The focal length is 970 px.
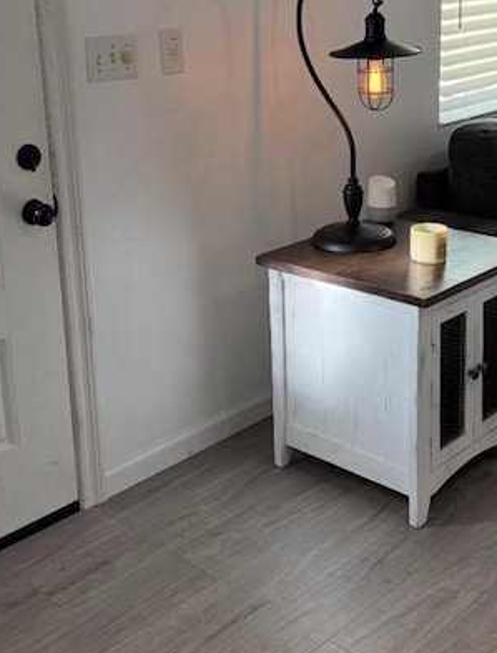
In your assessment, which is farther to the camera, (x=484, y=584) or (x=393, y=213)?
(x=393, y=213)

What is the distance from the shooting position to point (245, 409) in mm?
3112

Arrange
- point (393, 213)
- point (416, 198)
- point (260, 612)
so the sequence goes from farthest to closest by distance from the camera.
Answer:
point (416, 198) > point (393, 213) > point (260, 612)

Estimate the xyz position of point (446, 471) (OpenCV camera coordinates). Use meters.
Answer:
(0.53, 0.38, 2.63)

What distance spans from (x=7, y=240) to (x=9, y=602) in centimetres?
86

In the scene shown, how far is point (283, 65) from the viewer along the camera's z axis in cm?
286

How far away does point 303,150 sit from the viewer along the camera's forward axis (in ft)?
9.91

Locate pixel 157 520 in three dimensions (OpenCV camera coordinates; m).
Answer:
(-0.24, 0.51, 2.66)

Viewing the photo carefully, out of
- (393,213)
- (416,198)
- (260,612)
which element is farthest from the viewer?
(416,198)

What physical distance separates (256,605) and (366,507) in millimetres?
495

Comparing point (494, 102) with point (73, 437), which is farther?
point (494, 102)

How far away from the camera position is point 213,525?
2638 mm

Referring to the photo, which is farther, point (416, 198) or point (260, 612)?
point (416, 198)

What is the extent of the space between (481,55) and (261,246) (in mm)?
1335

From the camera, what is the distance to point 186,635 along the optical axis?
2.25m

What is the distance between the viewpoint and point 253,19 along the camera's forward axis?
108 inches

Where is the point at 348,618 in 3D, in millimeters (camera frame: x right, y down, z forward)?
(227, 655, 2275)

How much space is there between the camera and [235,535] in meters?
2.60

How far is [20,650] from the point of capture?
2232 millimetres

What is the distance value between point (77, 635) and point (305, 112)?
163 centimetres

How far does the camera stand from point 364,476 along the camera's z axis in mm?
2700

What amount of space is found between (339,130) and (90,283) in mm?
1055

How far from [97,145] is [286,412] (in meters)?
0.94
